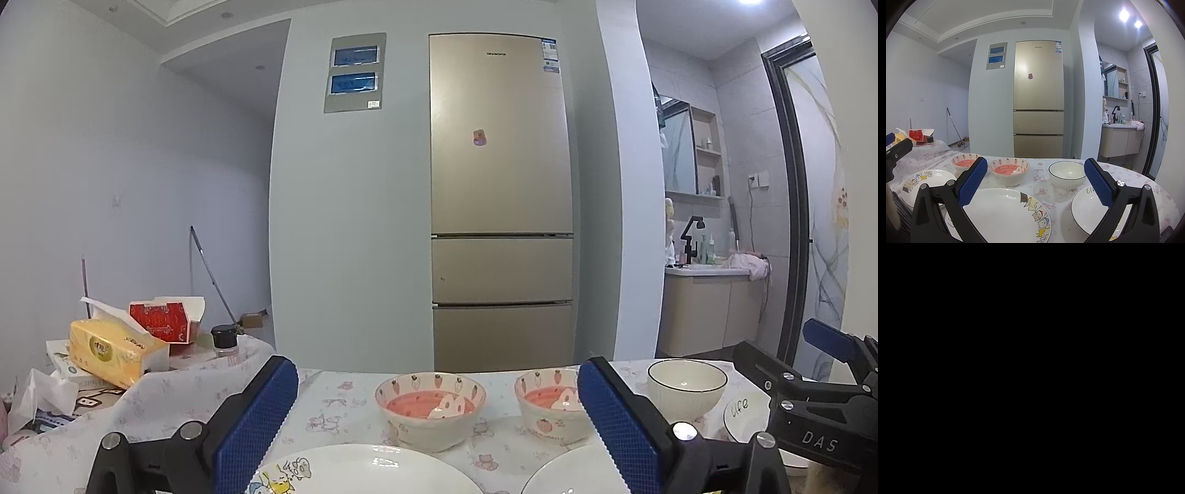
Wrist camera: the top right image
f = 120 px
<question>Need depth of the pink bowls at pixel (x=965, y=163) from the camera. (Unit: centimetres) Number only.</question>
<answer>36.1</answer>
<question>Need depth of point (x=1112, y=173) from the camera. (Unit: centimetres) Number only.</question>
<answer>34.7</answer>
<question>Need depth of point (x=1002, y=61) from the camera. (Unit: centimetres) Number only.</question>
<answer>158.5</answer>
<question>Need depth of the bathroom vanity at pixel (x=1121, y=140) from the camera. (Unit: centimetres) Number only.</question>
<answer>118.2</answer>
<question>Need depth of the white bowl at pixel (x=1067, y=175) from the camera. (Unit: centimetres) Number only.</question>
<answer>33.8</answer>
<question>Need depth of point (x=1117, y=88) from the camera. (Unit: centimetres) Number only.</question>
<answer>150.0</answer>
